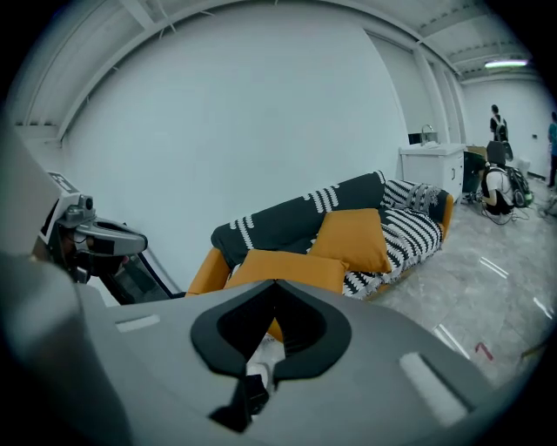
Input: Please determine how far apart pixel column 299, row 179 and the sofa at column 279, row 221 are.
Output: 34.5 centimeters
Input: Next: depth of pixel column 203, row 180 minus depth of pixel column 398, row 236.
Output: 27.4 centimeters
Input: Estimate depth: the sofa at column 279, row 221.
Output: 93.7 centimeters
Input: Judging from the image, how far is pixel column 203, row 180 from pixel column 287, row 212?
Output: 65.7 centimeters
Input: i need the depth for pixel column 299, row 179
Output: 93.7 centimeters
